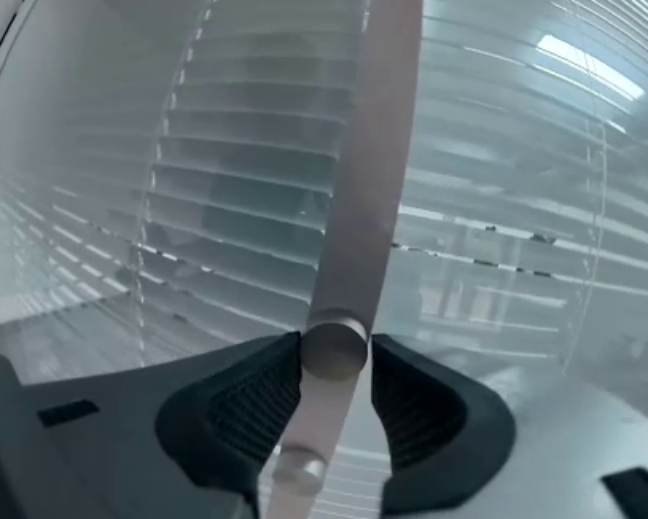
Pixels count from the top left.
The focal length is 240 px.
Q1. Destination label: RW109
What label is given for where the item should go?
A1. RW109

Q2. From the camera, how far is the spot at pixel <446, 241>, in inches? Use a full sentence.
A2. The spot at pixel <446, 241> is at a depth of 5.3 inches.

Q3. Depth of the spot at pixel <217, 400> from the viewer, in inches? Use a full sentence.
A3. The z-distance from the camera to the spot at pixel <217, 400> is 2.4 inches.

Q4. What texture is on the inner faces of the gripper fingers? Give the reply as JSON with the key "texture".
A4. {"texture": "ridged"}

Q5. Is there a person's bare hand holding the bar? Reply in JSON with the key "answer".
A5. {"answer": "no"}

Q6. How far does the camera sit from the point located at <374, 126>, in inches? Use a full sentence.
A6. The z-distance from the camera to the point located at <374, 126> is 3.7 inches.

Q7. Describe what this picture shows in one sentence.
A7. Two black gripper fingers are on either side of a round metal knob on a long grey bar, with slatted blinds and reflections behind it.

Q8. Can you tell how far the spot at pixel <472, 187> is from the camera, in inches? Use a full sentence.
A8. Relative to the camera, the spot at pixel <472, 187> sits at a depth of 4.9 inches.

